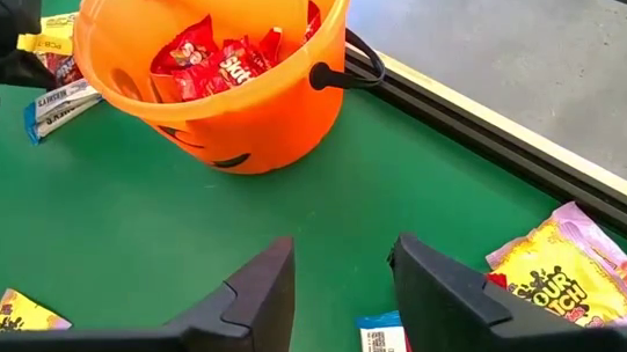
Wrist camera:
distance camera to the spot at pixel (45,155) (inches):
14.9
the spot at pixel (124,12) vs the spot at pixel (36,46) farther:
spot at pixel (36,46)
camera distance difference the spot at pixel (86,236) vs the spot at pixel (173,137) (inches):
3.1
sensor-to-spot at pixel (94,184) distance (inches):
13.9
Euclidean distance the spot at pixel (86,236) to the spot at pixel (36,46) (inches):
10.0
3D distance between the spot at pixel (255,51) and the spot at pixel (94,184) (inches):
7.8
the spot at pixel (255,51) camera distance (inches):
12.9
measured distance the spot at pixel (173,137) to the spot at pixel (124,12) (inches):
4.2
